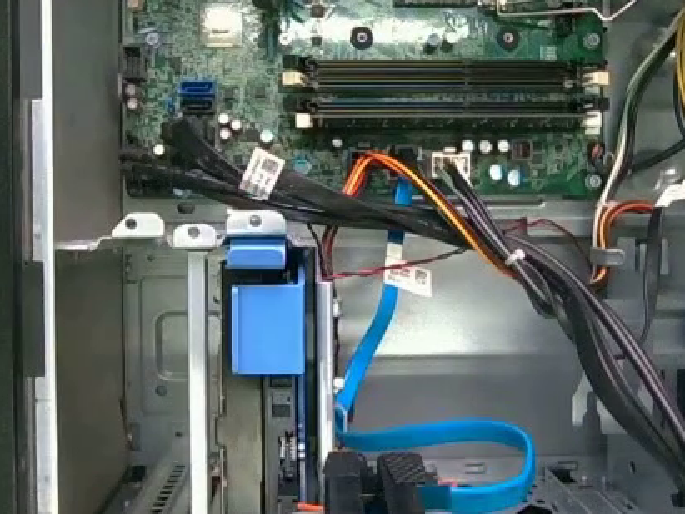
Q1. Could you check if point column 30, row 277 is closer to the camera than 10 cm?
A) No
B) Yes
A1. A

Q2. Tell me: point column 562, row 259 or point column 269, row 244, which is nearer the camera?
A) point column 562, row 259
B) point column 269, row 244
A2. B

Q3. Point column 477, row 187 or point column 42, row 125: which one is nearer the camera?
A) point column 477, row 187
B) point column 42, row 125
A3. B

